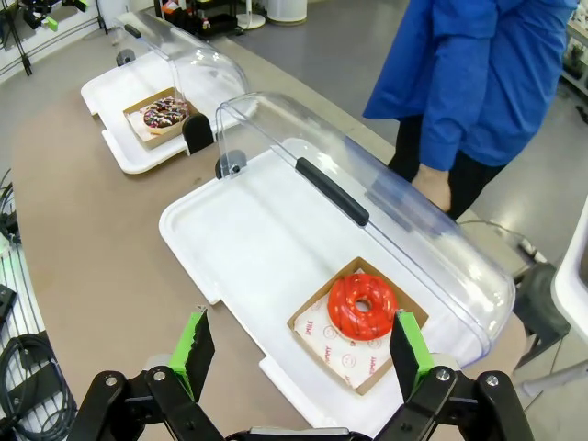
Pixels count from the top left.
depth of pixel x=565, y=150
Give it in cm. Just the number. 213.1
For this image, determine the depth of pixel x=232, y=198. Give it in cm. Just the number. 53.6
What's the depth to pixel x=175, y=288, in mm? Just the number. 454
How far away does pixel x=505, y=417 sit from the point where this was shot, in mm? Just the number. 65
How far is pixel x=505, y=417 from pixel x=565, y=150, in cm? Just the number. 317.4
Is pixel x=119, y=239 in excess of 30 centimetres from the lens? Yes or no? yes
